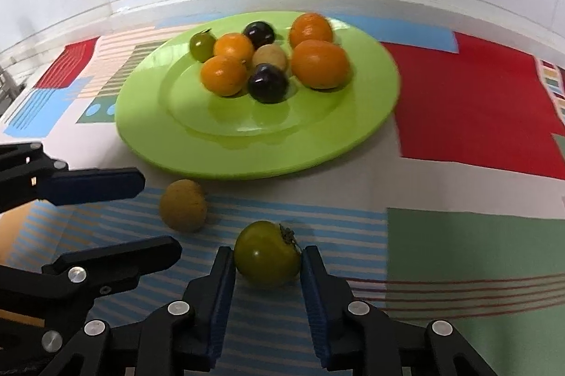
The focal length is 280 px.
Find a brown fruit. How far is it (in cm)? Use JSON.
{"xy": [184, 205], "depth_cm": 13.3}
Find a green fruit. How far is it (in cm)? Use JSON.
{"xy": [267, 253], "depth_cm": 10.8}
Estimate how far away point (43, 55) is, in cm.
34.9
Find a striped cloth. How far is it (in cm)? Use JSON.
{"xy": [471, 249], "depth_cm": 12.0}
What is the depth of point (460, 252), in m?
0.121
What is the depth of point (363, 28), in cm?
24.9
